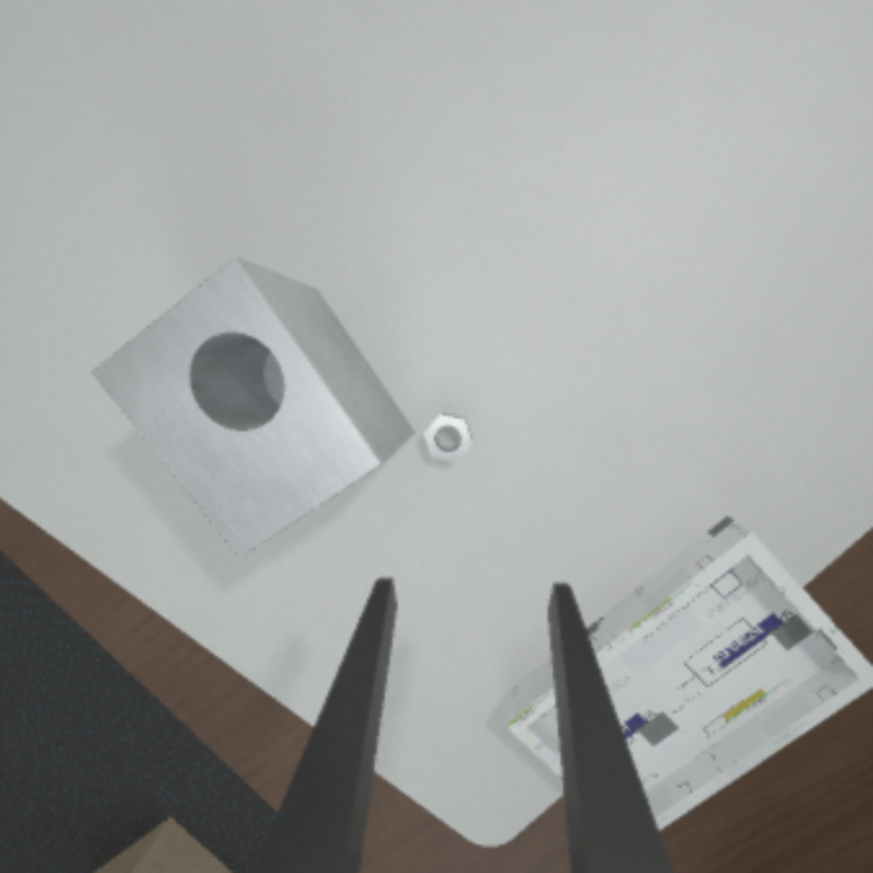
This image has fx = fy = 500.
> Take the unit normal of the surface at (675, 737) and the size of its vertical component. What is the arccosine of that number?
roughly 0 deg
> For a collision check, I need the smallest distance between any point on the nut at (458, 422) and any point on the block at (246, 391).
roughly 0.005 meters
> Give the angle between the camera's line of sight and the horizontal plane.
roughly 79 deg
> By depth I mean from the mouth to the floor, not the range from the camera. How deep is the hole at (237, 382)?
roughly 0.053 meters
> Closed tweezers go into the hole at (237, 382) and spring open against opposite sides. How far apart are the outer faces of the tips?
roughly 0.031 meters
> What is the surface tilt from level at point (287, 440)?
roughly 0 deg
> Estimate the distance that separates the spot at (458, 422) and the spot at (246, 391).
roughly 0.086 meters
